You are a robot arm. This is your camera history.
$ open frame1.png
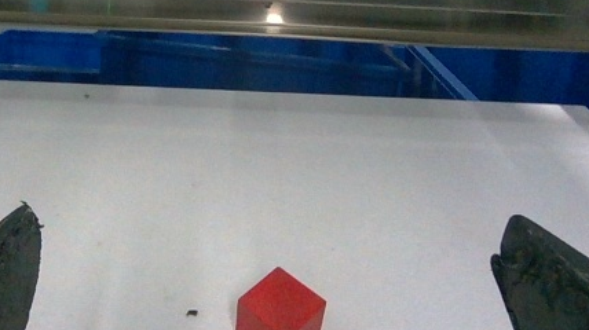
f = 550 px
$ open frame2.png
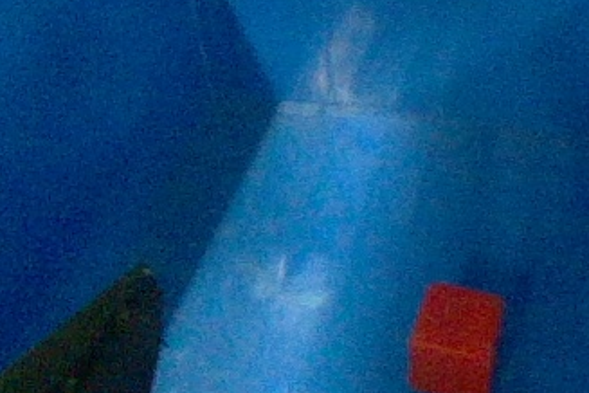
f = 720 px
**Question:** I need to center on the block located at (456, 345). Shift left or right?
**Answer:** Right

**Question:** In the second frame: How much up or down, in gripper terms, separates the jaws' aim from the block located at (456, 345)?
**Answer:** Down: 0.158 m

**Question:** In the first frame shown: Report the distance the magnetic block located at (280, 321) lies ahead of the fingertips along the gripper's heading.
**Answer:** 0.119 m

